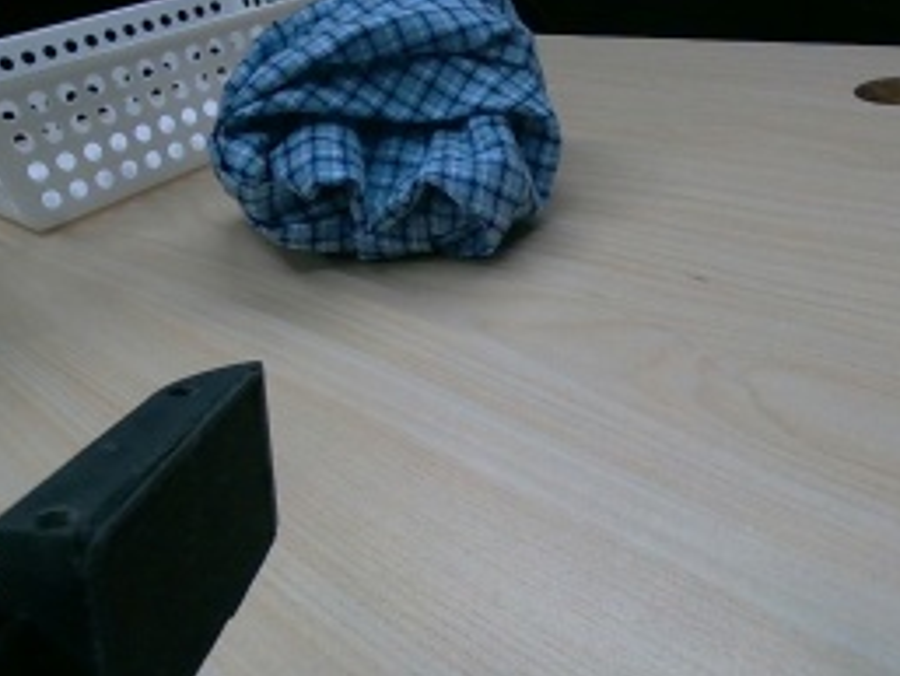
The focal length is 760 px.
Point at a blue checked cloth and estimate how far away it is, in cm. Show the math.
Pixel: (386, 127)
Endpoints: (220, 113), (546, 101)
Span in pixels = √((546 - 220)² + (113 - 101)²) = 326 px
Actual span ≈ 12.5 cm
Distance = focal length · actual span / span in pixels = 760 · 12.5 / 326 = 29.1 cm
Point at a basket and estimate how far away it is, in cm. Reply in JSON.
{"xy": [50, 117], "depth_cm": 36.7}
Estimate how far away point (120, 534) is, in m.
0.061
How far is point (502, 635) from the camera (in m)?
0.153
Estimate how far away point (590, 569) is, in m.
0.164
